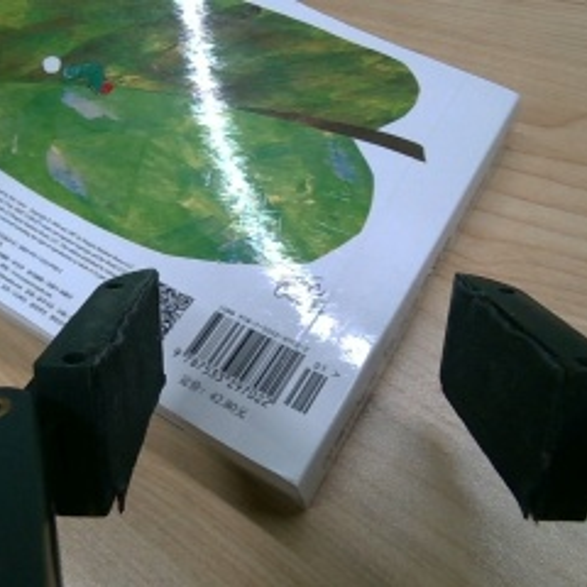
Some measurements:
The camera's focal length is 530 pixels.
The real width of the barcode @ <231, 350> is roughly 0.014 m.
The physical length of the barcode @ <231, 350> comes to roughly 0.022 m.
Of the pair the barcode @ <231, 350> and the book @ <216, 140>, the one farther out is the book.
